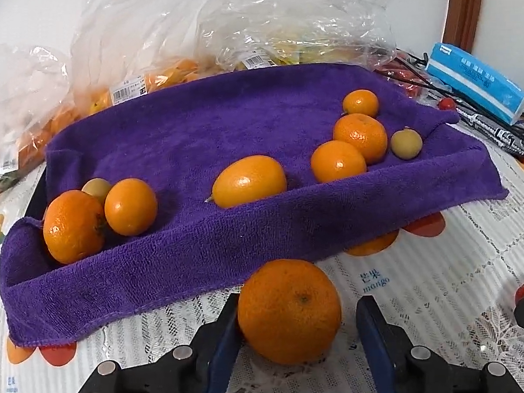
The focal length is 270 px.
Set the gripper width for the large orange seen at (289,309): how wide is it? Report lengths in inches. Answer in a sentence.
The width across the large orange seen at (289,309) works out to 1.6 in.
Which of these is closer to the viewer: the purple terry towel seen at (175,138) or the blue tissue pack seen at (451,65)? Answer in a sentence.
Looking at the purple terry towel seen at (175,138) and the blue tissue pack seen at (451,65), what sits nearer the lens is the purple terry towel.
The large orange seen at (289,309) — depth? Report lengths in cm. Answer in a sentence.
The distance between the lens and the large orange seen at (289,309) is 9.2 cm.
